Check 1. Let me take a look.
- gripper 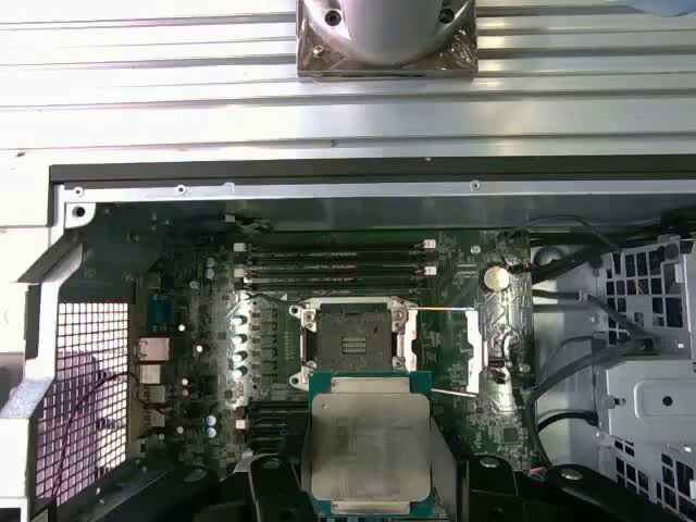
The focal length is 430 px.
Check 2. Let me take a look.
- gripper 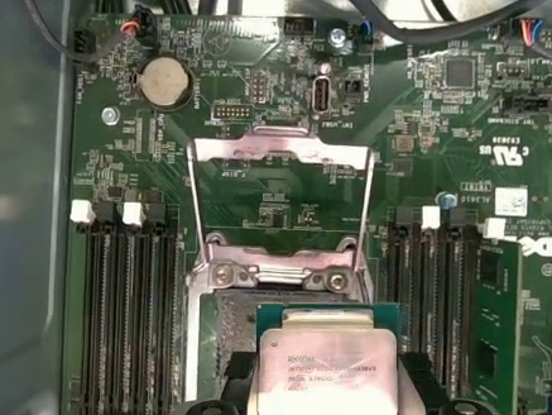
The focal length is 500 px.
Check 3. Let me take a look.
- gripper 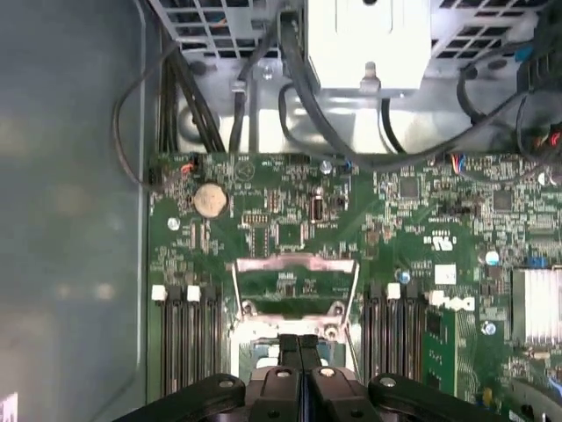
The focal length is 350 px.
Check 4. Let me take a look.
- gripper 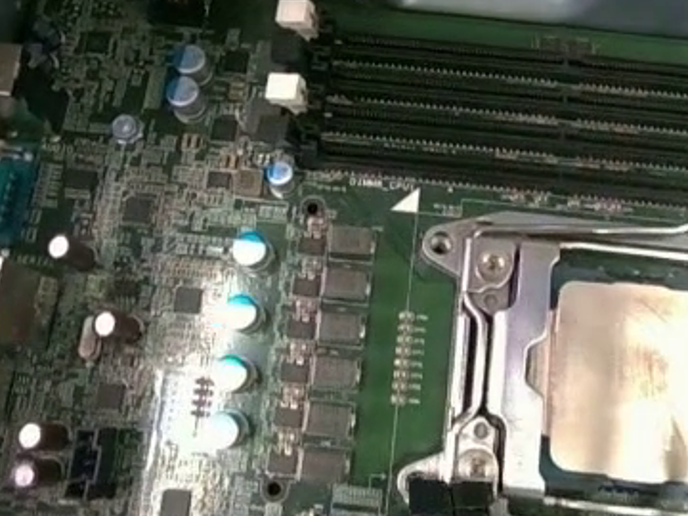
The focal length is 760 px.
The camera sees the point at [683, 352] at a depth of 7 inches.
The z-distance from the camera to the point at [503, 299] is 7 inches.
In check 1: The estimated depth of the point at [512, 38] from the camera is 15 inches.
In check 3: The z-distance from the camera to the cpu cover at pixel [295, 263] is 8 inches.
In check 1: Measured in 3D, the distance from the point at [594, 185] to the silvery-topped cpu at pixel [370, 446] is 6 inches.
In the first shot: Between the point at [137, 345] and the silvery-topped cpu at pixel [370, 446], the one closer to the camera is the silvery-topped cpu at pixel [370, 446].
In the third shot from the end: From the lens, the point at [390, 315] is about 6 inches away.
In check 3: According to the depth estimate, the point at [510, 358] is 8 inches from the camera.
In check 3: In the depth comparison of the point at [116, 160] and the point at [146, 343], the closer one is the point at [116, 160].
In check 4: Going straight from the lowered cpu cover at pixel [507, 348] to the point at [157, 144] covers 4 inches.
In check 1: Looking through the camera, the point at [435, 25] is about 14 inches away.
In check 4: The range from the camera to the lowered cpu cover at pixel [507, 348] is 7 inches.
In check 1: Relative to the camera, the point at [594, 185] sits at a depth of 8 inches.
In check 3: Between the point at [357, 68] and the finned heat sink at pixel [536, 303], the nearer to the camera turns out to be the point at [357, 68].
